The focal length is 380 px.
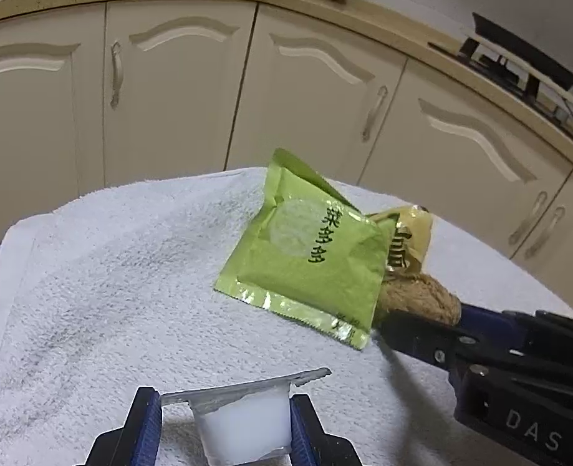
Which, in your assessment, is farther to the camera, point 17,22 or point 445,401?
point 17,22

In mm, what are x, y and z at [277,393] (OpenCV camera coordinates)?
(-2, 50, 116)

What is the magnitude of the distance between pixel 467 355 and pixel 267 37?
34.36 inches

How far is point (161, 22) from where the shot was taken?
2.205 feet

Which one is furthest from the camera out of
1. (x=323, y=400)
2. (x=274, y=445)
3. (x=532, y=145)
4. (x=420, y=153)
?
(x=420, y=153)

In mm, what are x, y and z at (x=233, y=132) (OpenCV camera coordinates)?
(-134, -271, 1018)

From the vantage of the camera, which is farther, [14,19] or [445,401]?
[14,19]

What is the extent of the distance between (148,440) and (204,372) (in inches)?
2.62

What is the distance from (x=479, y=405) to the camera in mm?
107

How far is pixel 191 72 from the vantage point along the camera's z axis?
2.694ft

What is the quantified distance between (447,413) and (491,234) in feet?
2.093

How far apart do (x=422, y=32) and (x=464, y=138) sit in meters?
0.638

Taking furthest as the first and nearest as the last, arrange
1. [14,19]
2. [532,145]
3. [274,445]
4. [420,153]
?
1. [420,153]
2. [532,145]
3. [14,19]
4. [274,445]

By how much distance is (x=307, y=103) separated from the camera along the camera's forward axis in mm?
856

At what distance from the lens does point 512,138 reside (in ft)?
2.008

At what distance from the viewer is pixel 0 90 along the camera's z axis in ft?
1.577

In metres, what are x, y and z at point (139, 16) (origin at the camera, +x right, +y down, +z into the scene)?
(-0.252, -0.423, 0.623)

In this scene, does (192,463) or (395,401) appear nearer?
(192,463)

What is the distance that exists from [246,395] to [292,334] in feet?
0.220

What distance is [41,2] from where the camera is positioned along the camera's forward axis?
447mm

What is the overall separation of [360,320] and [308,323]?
1.01 inches

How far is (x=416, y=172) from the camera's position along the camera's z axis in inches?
30.04

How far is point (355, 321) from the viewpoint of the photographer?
0.185 meters
